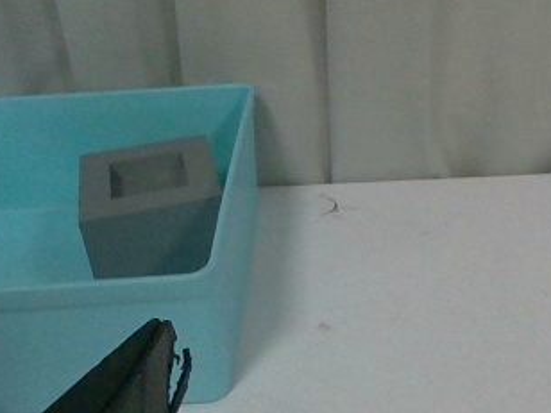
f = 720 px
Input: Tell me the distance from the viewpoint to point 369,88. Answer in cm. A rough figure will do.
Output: 55 centimetres.
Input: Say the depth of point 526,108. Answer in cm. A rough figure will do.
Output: 57 centimetres.
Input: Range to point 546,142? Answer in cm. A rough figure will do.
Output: 59 centimetres.
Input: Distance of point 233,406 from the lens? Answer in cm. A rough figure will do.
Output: 43 centimetres.
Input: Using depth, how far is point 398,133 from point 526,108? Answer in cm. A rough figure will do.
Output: 11 centimetres.
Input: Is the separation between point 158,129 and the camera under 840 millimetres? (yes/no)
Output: Yes.
